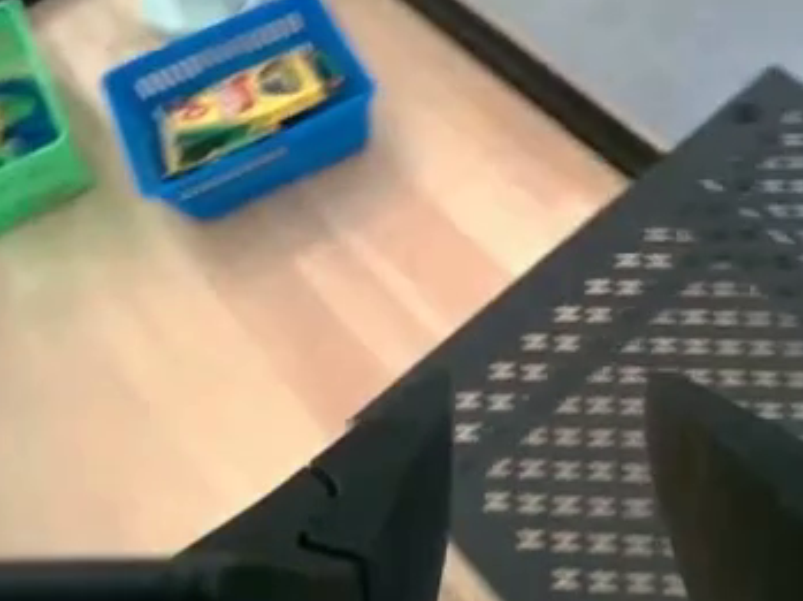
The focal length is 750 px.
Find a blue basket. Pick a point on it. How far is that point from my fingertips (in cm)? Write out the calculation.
Where the fingertips would meet: at (561, 403), depth ~ 10.9 cm
Blue basket: at (286, 24), depth ~ 51.3 cm
Forward = object depth - fingertip depth = 51.3 - 10.9 = 40.4 cm
Right of the fingertips ~ -15.0 cm
Down from the fingertips ~ -19.1 cm
Straight-line distance = sqrt(forward**2 + right**2 + down**2) = sqrt(40.4**2 + (-15.0)**2 + (-19.1)**2) = 47.1 cm
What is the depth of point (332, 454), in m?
0.077
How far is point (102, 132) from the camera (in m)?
0.534
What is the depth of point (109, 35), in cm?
57.9
